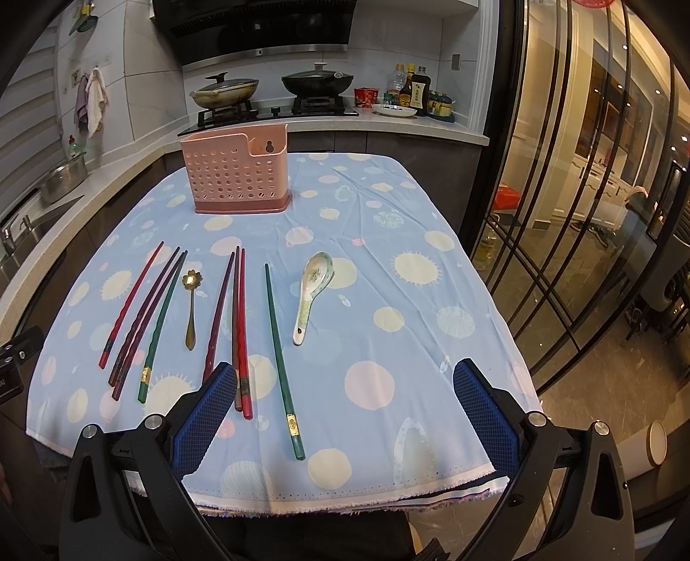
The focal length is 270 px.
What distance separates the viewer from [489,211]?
1.067m

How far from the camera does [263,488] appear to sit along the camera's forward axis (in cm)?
15.9

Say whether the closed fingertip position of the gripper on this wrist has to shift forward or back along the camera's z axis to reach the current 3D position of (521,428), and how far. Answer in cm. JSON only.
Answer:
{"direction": "back", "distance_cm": 6.7}

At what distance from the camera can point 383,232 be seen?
0.405 m

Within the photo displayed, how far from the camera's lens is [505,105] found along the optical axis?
78.2cm

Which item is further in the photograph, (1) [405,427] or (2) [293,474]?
(1) [405,427]

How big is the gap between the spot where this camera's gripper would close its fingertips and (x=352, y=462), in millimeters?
113

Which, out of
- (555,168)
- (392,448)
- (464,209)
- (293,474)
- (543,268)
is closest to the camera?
(293,474)

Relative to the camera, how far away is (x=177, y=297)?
0.291 m

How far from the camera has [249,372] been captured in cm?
23.2

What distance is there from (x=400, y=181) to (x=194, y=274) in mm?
470

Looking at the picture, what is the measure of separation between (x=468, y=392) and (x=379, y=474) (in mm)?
131

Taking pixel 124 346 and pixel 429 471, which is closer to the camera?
pixel 429 471

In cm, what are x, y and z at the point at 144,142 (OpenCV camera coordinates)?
(-85.1, -62.1, 75.2)

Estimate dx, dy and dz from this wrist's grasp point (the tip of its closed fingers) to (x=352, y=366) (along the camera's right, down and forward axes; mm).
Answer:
(4, 35, 116)

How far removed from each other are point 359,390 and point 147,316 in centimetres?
26.8

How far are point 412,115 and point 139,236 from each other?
3.560 feet

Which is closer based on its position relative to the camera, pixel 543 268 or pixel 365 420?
pixel 365 420

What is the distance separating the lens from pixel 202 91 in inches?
30.85

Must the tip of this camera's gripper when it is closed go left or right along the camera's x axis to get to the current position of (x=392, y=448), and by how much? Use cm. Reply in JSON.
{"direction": "right", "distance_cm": 3.6}

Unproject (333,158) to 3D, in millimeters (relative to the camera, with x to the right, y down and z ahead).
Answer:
(-36, -346, 641)

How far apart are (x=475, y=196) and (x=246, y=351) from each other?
1226 millimetres

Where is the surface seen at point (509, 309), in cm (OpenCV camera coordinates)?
(71.2, 8.5, 101.5)

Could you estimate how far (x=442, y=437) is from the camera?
0.641 feet

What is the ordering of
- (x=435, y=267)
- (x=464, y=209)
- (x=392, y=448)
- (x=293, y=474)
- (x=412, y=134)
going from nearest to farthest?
(x=293, y=474), (x=392, y=448), (x=435, y=267), (x=412, y=134), (x=464, y=209)

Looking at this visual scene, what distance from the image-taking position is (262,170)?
385 millimetres

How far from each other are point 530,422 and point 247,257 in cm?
35.6
